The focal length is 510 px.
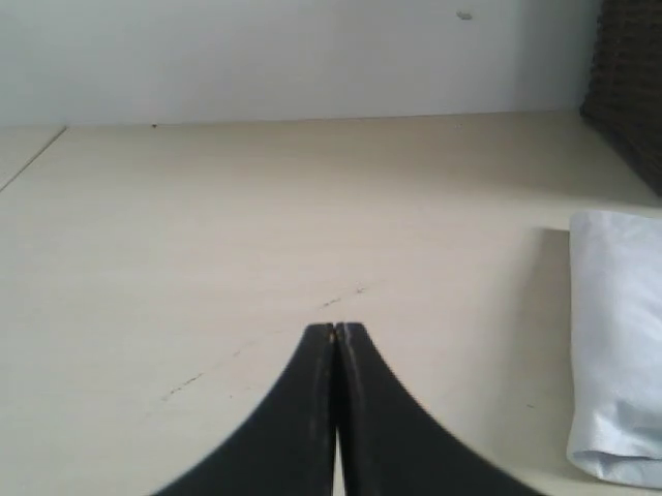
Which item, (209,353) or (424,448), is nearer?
(424,448)

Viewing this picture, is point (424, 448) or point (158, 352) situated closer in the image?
point (424, 448)

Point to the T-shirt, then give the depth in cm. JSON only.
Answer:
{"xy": [620, 342], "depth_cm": 29.9}

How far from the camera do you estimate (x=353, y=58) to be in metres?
0.640

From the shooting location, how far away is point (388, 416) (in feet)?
0.253

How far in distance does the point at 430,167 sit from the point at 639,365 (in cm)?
30.8

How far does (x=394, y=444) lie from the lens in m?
0.069

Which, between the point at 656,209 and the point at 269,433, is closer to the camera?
the point at 269,433

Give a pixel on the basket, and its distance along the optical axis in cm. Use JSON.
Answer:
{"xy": [631, 84], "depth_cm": 53.1}

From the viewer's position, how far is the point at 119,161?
59.4 cm

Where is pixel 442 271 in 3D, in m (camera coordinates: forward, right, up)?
(0.411, 0.091, -0.037)

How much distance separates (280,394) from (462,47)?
2.047 feet

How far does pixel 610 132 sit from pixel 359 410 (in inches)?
23.63

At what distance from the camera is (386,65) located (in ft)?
2.112

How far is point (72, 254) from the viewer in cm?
44.8

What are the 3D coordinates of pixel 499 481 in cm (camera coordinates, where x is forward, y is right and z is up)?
(6.0, 2.0, -3.0)

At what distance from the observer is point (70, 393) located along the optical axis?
12.92 inches

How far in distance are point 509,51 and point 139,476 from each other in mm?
594

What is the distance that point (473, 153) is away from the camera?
1.890ft
